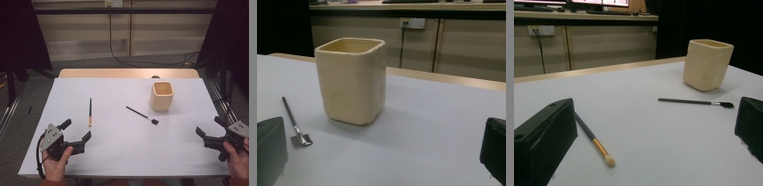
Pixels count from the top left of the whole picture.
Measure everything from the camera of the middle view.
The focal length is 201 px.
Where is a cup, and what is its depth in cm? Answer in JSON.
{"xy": [353, 83], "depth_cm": 25.6}
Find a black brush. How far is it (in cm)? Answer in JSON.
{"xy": [293, 123], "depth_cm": 30.4}
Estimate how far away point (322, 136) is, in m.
0.281
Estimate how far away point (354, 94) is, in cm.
26.4
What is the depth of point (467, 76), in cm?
140.0
